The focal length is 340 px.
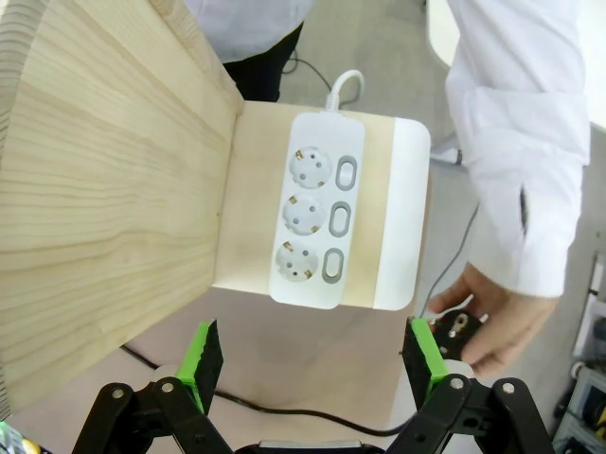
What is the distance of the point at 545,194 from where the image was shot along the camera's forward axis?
186mm

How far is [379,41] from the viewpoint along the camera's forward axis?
1.229 m

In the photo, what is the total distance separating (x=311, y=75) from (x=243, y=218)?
1.085 metres

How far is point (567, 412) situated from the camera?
1104 millimetres

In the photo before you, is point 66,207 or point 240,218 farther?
point 240,218

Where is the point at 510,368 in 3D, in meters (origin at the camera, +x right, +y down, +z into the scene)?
(0.922, 0.599, 1.252)

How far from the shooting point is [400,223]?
340 millimetres

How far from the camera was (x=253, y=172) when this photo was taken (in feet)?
1.142

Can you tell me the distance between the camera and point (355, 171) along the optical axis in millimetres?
303

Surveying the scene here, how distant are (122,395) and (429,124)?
4.461 ft

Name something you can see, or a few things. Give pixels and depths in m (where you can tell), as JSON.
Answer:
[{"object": "black plug", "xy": [454, 333]}, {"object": "cable", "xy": [284, 412]}, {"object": "white power strip", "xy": [316, 221], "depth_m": 0.304}]

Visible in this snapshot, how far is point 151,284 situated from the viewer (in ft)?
0.681

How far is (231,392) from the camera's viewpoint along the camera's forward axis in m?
0.403

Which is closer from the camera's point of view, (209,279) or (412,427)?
(412,427)

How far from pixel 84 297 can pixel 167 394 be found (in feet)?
0.258

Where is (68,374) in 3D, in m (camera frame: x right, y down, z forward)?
(-0.106, 0.063, 0.120)

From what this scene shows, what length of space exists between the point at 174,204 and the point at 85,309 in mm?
109

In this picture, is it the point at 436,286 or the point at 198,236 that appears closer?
the point at 198,236
